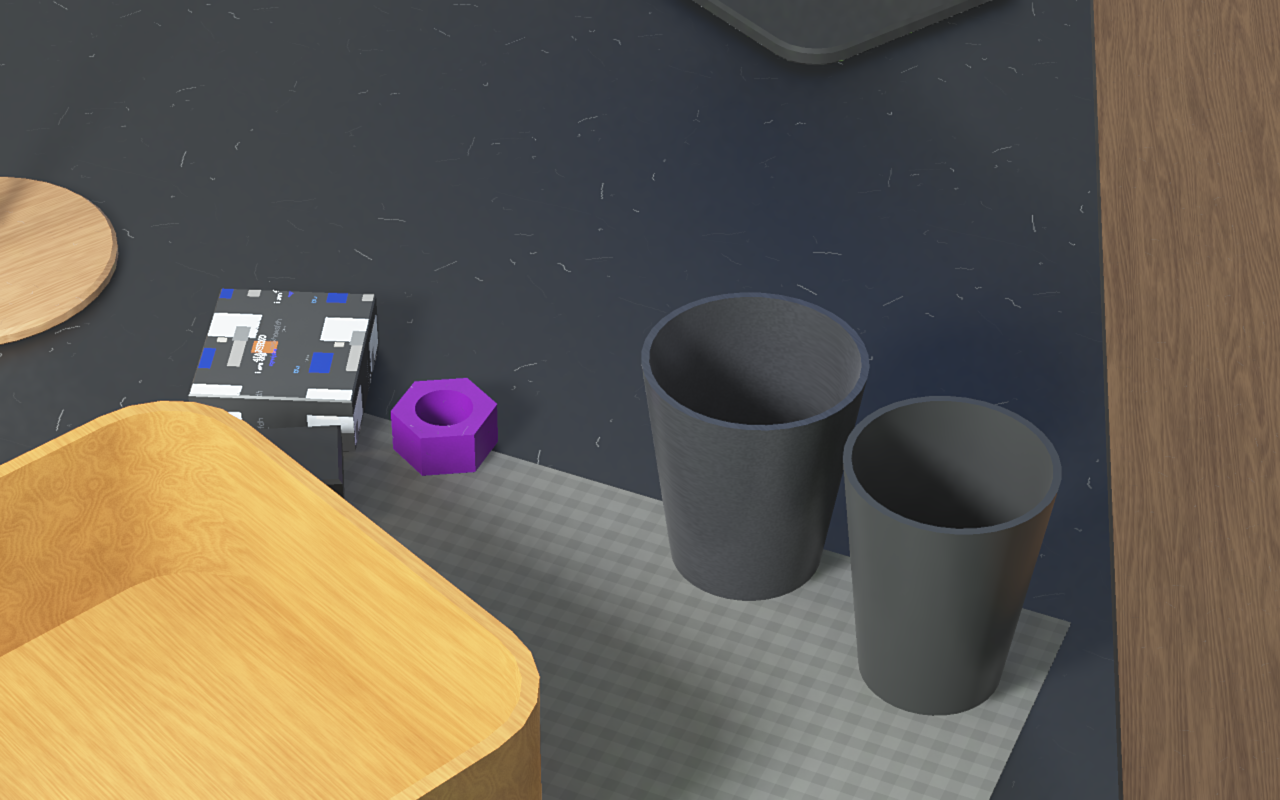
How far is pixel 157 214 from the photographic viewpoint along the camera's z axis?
123.5 cm

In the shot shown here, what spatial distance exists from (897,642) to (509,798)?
170 millimetres

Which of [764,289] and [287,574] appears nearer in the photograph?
[287,574]

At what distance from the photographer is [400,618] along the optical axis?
0.93 metres

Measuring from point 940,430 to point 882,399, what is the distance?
0.520 feet

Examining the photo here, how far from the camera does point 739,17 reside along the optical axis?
1370 millimetres

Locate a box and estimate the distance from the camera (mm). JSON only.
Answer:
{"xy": [290, 359], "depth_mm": 1099}

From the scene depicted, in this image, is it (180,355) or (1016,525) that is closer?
(1016,525)

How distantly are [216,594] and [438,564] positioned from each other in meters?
0.09

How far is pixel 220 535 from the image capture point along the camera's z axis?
3.326 ft

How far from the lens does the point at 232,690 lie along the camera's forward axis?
97.8cm

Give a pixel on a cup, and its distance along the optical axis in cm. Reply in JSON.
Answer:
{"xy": [940, 577], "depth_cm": 92.2}

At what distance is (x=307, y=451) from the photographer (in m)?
1.06

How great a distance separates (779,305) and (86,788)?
321 millimetres

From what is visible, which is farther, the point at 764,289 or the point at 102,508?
the point at 764,289

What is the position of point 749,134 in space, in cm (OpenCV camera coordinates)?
(5.5, -13.2, 129.6)

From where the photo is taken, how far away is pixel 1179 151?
2.62m

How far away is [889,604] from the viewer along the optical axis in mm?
943

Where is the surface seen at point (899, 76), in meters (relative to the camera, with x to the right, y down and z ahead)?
(0.134, -0.167, 1.342)
